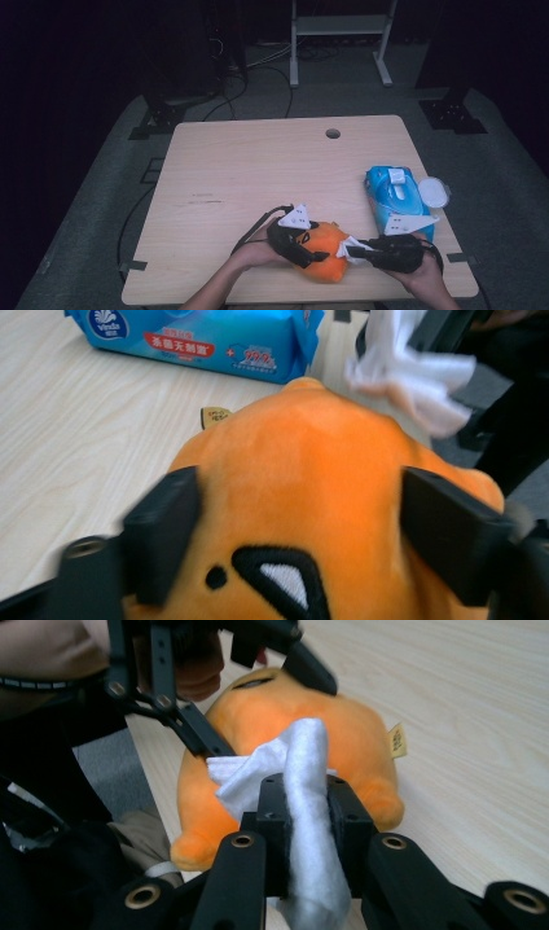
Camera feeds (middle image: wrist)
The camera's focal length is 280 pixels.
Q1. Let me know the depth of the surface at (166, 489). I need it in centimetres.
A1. 7.4 centimetres

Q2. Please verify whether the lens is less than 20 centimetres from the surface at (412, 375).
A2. yep

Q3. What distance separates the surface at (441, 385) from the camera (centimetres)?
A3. 9.7 centimetres

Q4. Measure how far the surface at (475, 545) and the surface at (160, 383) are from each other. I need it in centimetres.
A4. 24.7 centimetres

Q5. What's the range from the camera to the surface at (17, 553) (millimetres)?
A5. 150 millimetres

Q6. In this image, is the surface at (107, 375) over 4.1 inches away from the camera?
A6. yep

